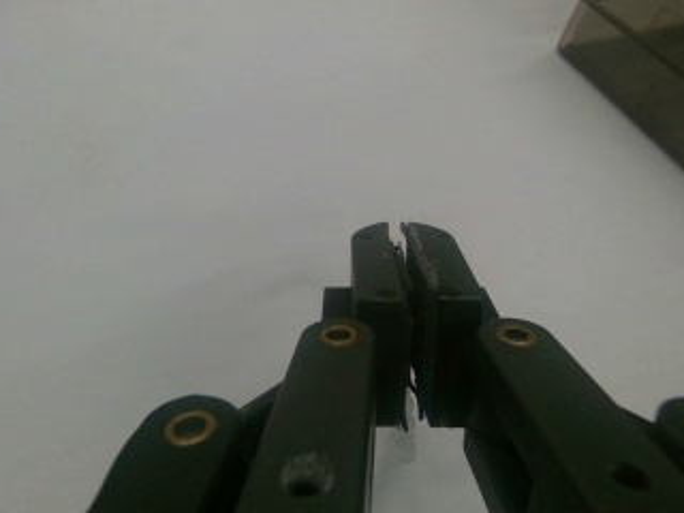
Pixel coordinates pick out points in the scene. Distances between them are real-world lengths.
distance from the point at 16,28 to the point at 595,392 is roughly 13.2 inches
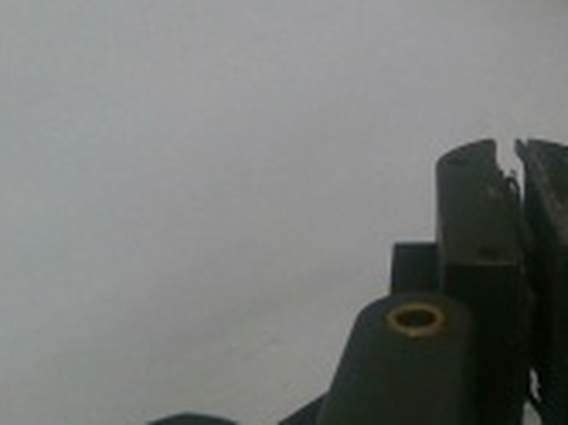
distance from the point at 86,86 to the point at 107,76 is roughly 0.3 inches
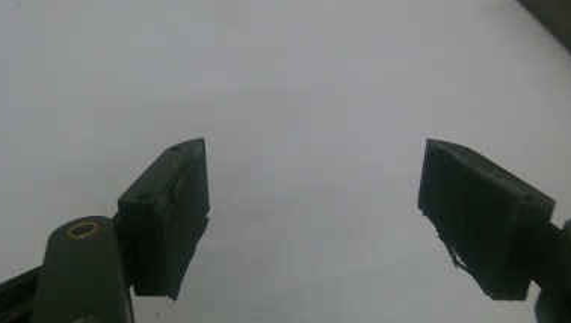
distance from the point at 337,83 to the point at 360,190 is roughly 3.0 inches
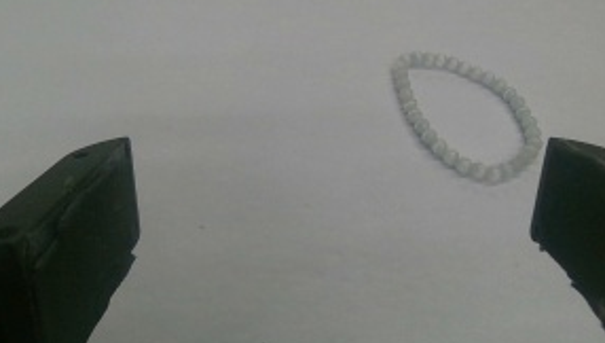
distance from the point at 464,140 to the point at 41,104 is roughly 6.5 inches
